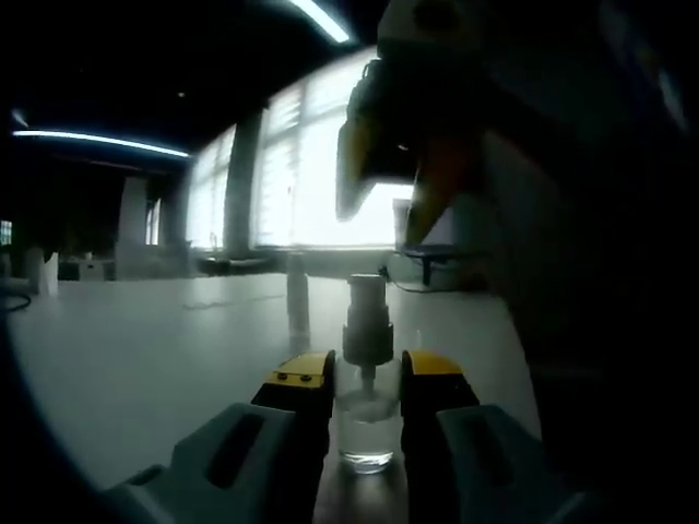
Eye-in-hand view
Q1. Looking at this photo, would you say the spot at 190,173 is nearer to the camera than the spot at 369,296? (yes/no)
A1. no

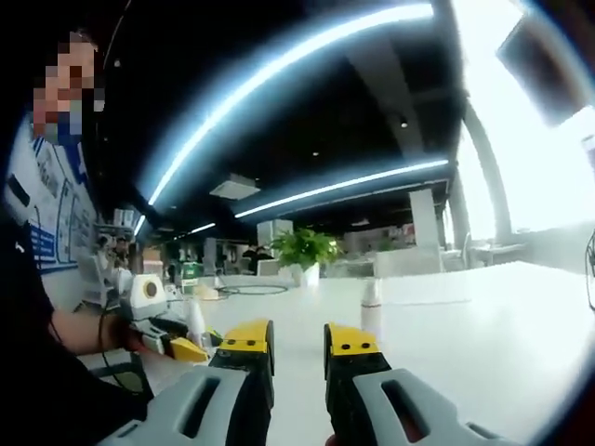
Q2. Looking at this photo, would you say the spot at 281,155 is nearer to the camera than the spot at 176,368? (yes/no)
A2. no

